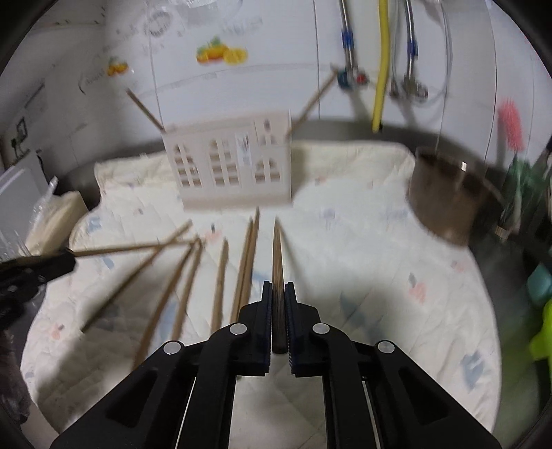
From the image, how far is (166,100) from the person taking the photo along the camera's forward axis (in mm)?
334

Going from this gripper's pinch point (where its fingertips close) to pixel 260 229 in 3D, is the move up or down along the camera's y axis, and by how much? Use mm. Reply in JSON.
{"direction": "up", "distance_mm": 44}

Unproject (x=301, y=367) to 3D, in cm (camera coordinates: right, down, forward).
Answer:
(1.0, 4.8, 6.6)

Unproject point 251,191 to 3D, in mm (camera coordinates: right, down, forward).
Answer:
(-37, -65, 319)

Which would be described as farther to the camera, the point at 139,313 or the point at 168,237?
the point at 168,237

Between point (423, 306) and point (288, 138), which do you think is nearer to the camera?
point (423, 306)

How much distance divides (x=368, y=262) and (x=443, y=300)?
0.108 metres

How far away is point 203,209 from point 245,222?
0.298 feet

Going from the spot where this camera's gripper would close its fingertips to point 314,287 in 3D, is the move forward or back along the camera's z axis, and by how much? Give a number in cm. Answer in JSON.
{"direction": "forward", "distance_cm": 8.8}

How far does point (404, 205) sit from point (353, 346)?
335 mm

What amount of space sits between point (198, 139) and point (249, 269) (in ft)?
0.626

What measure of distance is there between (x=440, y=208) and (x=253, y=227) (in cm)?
27.1

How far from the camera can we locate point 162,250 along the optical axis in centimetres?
27.5

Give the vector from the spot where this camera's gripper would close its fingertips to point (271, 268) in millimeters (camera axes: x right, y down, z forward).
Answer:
(-6, 2, 113)

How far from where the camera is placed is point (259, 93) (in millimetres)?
345

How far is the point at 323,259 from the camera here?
24.7 cm

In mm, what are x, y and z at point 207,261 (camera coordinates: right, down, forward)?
(-84, 34, 253)

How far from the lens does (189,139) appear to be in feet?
0.855

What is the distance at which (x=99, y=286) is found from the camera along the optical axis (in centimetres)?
22.3

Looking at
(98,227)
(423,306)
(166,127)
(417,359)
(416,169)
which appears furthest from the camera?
(166,127)

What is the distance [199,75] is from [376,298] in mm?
470

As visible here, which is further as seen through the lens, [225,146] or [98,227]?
[98,227]

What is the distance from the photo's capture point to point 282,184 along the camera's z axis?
0.316 m

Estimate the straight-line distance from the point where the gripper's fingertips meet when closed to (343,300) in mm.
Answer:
104

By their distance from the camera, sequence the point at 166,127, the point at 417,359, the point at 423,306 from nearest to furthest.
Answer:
the point at 417,359
the point at 423,306
the point at 166,127

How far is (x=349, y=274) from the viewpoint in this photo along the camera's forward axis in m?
0.227

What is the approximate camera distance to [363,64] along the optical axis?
0.965ft
